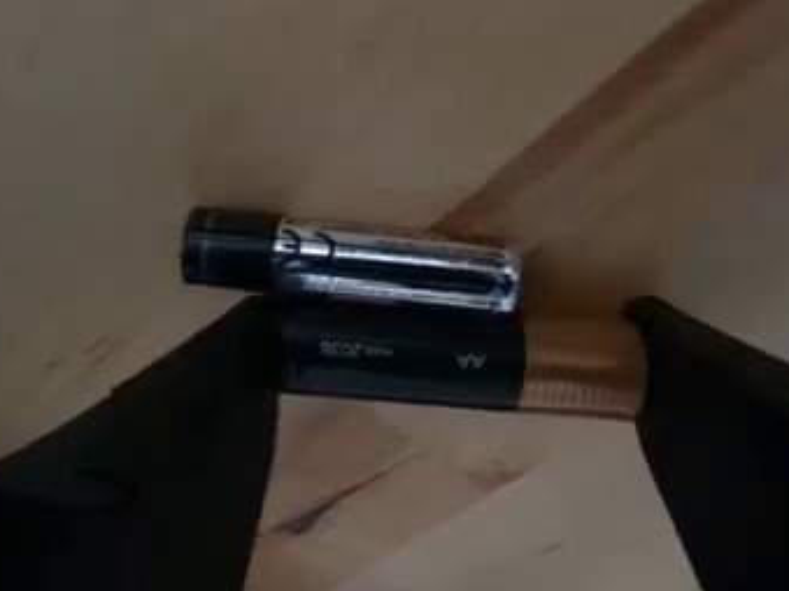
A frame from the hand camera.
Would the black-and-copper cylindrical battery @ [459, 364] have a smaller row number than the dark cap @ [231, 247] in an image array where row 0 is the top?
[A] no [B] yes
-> [A] no
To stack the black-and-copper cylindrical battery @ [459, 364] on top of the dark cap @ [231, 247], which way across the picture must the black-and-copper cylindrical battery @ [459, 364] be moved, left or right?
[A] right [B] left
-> [B] left
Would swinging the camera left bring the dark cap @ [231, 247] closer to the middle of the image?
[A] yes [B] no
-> [A] yes
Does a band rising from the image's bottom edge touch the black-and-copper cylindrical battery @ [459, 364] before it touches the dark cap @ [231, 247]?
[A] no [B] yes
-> [B] yes
